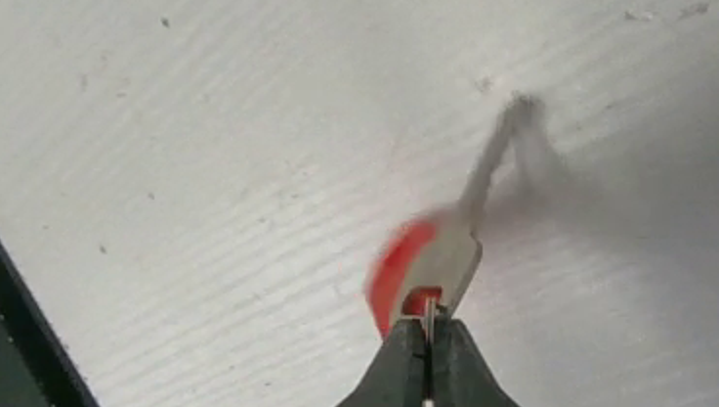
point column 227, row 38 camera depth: 8.2 inches
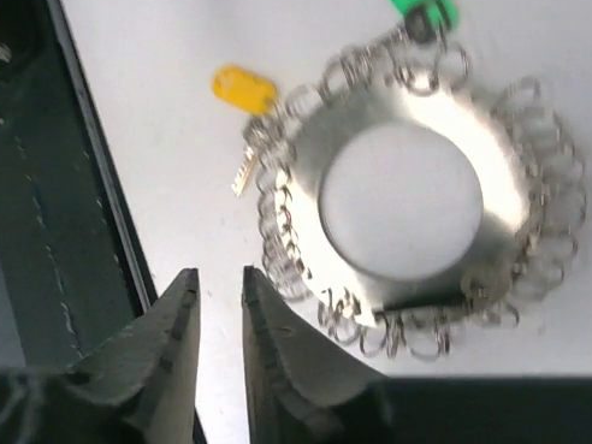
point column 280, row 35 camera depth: 12.5 inches
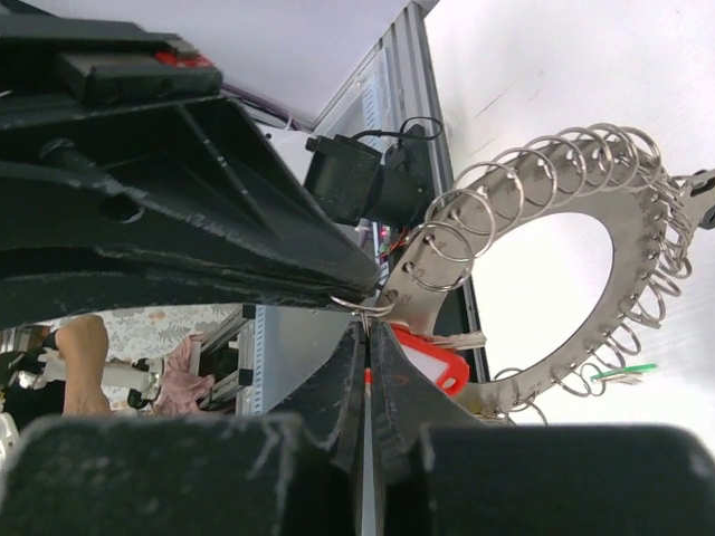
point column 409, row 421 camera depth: 2.9 inches
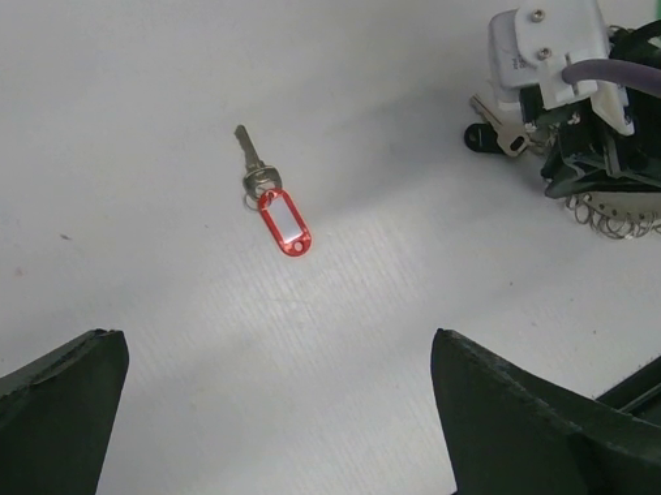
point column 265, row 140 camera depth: 15.2 inches
